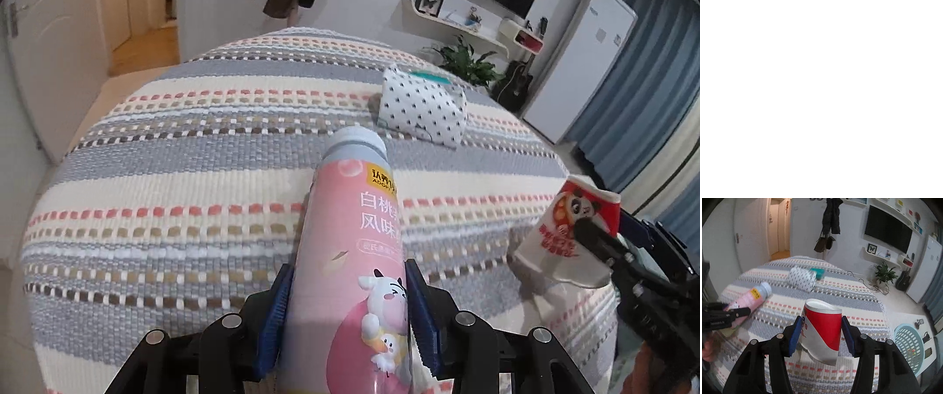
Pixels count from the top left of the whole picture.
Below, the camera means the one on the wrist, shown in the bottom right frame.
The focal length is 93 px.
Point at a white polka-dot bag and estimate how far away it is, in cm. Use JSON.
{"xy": [802, 279], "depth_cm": 24.2}
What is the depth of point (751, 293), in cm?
16.9
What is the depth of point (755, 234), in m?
1.253
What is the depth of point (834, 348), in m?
0.100
